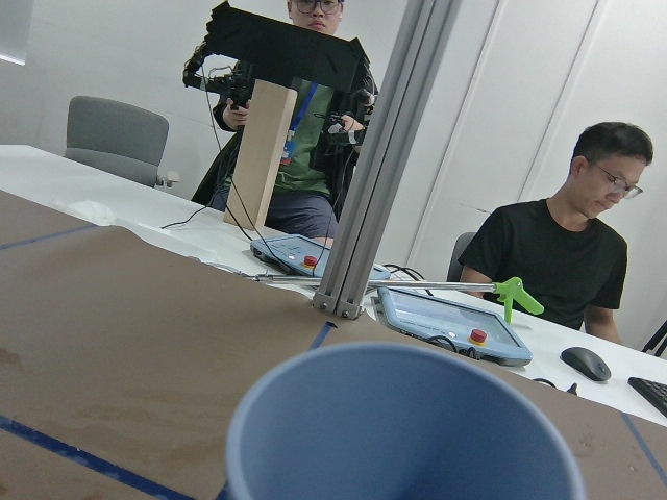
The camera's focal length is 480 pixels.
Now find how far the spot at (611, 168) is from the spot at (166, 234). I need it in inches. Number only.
47.7
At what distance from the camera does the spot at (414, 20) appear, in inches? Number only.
22.3
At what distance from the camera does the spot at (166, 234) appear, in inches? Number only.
42.5
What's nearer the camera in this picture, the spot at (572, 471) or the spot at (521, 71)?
spot at (572, 471)
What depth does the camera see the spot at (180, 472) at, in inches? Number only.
13.0
